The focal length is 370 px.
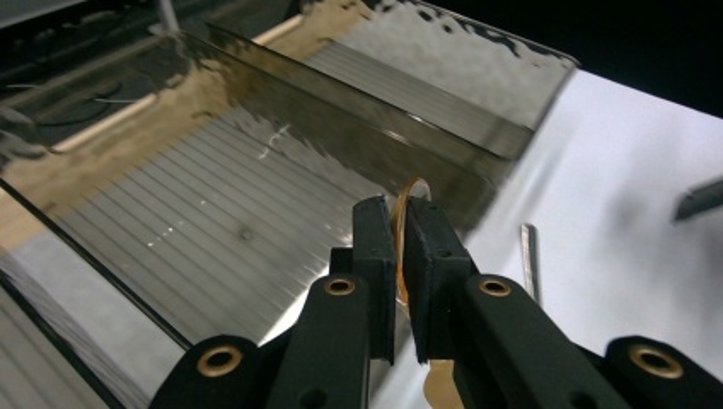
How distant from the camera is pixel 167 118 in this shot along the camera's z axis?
0.303m

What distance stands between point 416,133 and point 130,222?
205mm

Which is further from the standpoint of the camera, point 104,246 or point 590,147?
point 590,147

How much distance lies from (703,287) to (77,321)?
1.342 ft

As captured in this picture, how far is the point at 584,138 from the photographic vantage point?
348 mm

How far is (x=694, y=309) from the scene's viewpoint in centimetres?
24.7

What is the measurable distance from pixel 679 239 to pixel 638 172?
0.070 meters

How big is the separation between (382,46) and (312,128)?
6.94 inches

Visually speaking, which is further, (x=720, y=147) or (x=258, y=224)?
(x=720, y=147)

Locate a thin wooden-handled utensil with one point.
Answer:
(415, 190)

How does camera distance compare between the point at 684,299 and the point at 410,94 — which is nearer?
the point at 684,299

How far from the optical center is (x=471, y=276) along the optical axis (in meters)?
0.074

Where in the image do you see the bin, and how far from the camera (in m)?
[214,213], 0.264 m

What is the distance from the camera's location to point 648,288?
0.254 m

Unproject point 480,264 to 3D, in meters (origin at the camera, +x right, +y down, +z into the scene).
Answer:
(0.083, 0.043, 0.256)

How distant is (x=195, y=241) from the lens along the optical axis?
0.819ft

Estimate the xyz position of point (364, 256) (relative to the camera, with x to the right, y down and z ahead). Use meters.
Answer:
(0.001, 0.011, 0.080)

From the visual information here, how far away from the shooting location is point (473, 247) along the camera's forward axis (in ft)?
0.865

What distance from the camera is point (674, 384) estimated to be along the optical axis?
5.2cm
